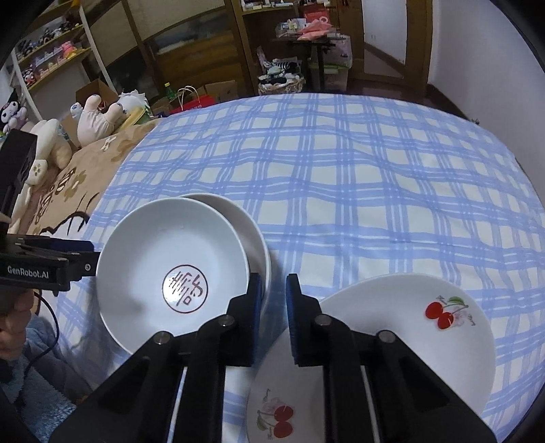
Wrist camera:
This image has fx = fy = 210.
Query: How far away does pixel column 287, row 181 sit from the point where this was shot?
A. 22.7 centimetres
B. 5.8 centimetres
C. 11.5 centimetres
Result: A.
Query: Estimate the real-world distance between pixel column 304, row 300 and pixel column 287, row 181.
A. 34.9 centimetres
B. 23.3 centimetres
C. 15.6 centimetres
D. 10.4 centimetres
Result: C.
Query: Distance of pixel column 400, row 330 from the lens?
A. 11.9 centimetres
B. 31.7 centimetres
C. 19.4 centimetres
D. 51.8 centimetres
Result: A.
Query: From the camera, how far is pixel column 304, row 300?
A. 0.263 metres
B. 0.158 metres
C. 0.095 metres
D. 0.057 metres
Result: C.
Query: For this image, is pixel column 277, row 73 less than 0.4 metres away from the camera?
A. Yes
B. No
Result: B.
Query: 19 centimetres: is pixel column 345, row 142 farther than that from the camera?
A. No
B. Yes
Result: B.
